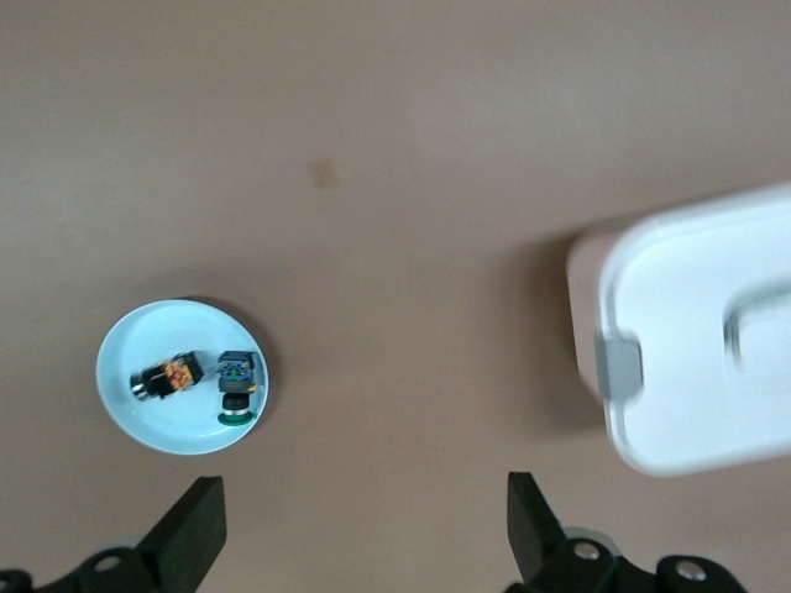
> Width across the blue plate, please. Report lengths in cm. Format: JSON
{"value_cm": 18}
